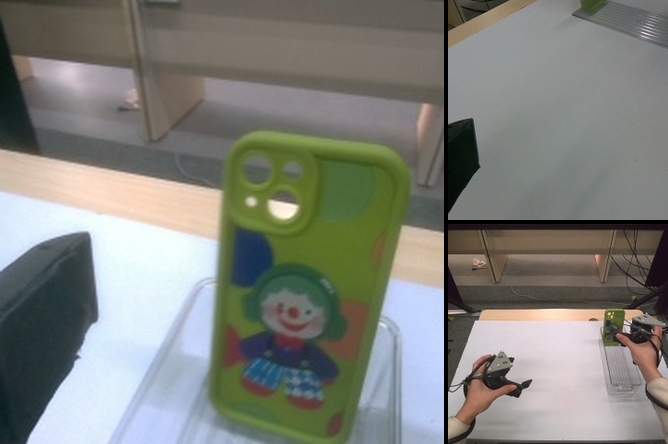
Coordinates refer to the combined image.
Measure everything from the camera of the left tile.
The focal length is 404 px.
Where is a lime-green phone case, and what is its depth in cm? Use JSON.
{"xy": [306, 278], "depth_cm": 18.0}
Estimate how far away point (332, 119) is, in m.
2.045
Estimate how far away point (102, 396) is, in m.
0.236
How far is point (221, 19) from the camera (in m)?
1.440
